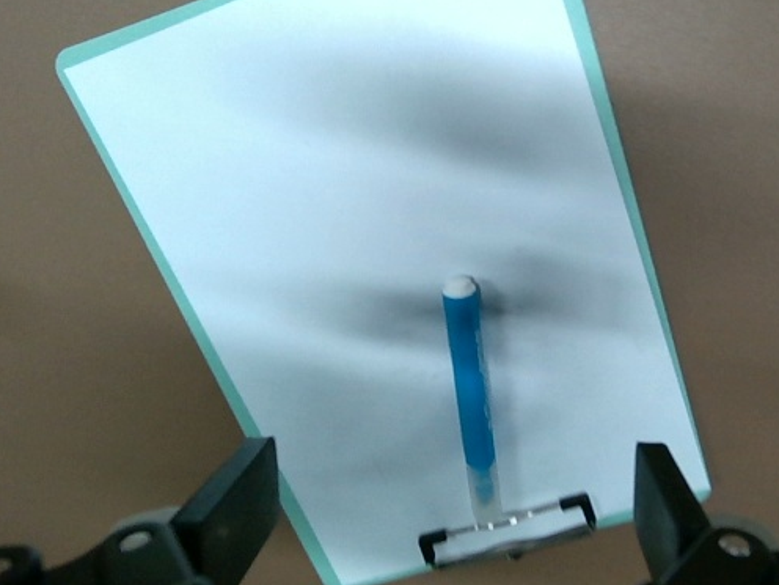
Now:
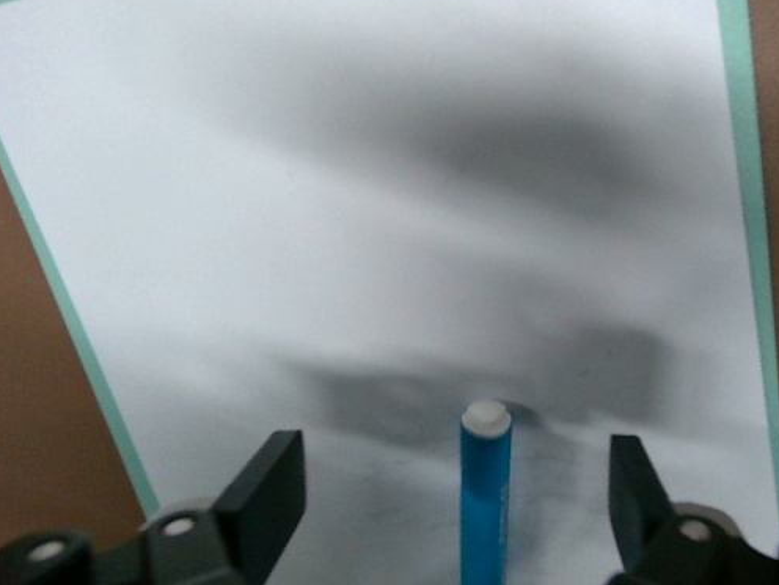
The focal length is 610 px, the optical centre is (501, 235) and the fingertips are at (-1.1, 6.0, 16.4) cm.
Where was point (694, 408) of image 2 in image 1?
[605, 298]
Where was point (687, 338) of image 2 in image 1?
[590, 246]
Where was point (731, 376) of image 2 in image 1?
[624, 273]
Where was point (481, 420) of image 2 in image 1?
[454, 288]
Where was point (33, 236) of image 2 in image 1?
[134, 214]
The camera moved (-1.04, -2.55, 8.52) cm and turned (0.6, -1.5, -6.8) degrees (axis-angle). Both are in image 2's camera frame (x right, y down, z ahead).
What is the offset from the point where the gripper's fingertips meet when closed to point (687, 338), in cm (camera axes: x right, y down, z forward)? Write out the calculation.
In image 1: (590, 246)
Lens distortion: small
Corrected for the turn = (590, 246) rotated by (-0.6, 1.5, 6.8) degrees = (604, 264)
Disparity in x = 604 - 687 = -83 px
Pixels from centre = 604 - 501 = 103 px
Depth = (focal length * move right - pixels from centre * move ahead) / disparity = (610 * (-1.04) - 103 * 8.52) / (-83) = (-634.4 - 877.56) / (-83) = -1511.96 / (-83) = 18.2 cm
Right of the camera = (x - centre x) * depth / focal length = (687 - 501) * 18.2 / 610 = 5.5 cm
Down from the camera = (y - centre y) * depth / focal length = (338 - 235) * 18.2 / 610 = 3.1 cm
From the fingertips = (right, down, depth) - fingertips = (5.5, 3.1, 18.2) - (-1.1, 6.0, 16.4) = (6.6, -2.9, 1.8) cm
Is that point where the fingertips would close? no
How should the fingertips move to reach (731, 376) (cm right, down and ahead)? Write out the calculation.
In image 1: (624, 273)
Lens distortion: small
Corrected for the turn = (624, 273) rotated by (-0.6, 1.5, 6.8) degrees = (635, 295)
Disparity in x = 635 - 731 = -96 px
Pixels from centre = 635 - 501 = 134 px
Depth = (focal length * move right - pixels from centre * move ahead) / disparity = (610 * (-1.04) - 134 * 8.52) / (-96) = (-634.4 - 1141.68) / (-96) = -1776.08 / (-96) = 18.5 cm
Right of the camera = (x - centre x) * depth / focal length = (731 - 501) * 18.5 / 610 = 7.0 cm
Down from the camera = (y - centre y) * depth / focal length = (376 - 235) * 18.5 / 610 = 4.3 cm
From the fingertips = (right, down, depth) - fingertips = (7.0, 4.3, 18.5) - (-1.1, 6.0, 16.4) = (8.1, -1.7, 2.1) cm
Is that point where the fingertips would close? no
